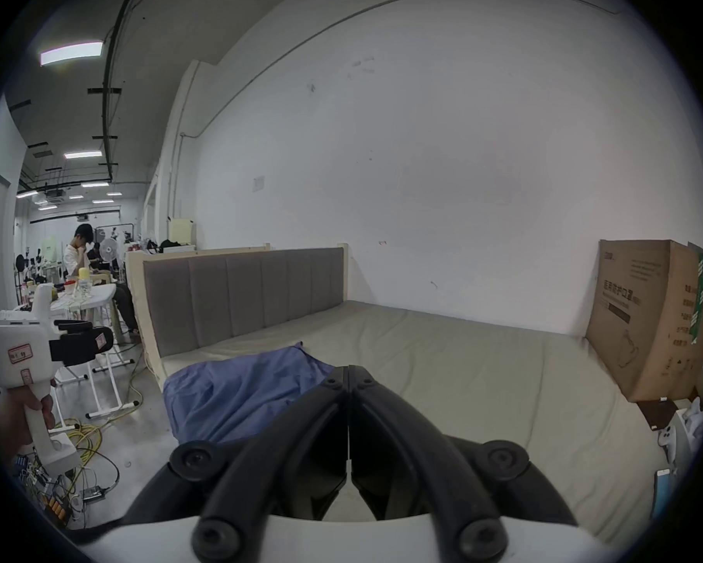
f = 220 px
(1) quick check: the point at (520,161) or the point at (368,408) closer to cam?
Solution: point at (368,408)
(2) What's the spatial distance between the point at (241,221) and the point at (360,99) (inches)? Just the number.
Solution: 68.4
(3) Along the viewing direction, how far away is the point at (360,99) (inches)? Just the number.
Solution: 48.2
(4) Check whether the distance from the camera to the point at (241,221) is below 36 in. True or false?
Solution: false
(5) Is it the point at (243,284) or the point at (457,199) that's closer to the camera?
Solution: point at (243,284)
